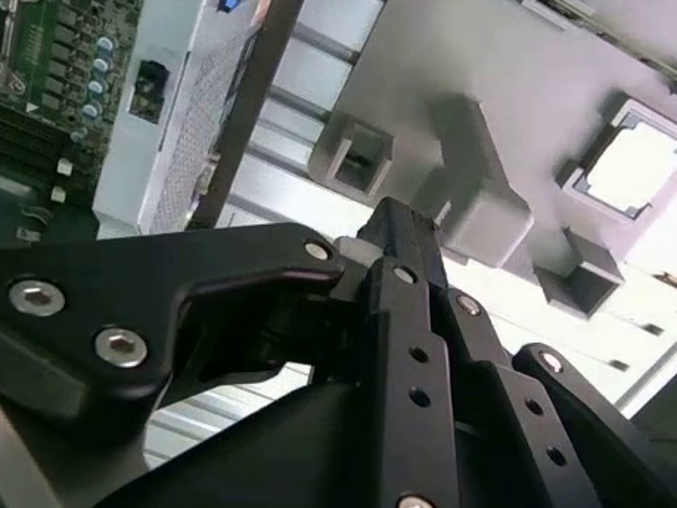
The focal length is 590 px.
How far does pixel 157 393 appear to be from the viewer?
0.070 meters

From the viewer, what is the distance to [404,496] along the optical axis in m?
0.064

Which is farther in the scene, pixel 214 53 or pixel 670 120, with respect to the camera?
pixel 670 120

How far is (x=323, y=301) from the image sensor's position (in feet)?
0.354

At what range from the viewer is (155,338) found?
0.075 meters

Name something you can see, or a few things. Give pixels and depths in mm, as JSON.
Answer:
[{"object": "cpu", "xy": [642, 163], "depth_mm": 338}]

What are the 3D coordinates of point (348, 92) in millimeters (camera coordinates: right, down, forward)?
(6, -96, 348)

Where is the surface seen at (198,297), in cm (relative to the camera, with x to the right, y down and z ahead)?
(-2.1, 0.7, 8.8)

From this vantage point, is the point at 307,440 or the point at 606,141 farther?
the point at 606,141

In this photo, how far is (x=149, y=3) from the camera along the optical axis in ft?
0.569

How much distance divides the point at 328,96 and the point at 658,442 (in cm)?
168.1

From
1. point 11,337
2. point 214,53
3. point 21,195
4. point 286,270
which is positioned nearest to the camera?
point 11,337

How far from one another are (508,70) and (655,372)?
275 mm

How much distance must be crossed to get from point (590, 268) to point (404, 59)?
0.168 meters

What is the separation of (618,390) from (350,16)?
13.77 inches

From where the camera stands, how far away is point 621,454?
9.6 centimetres

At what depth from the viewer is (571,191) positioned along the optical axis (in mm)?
354

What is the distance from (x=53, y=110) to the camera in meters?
0.353
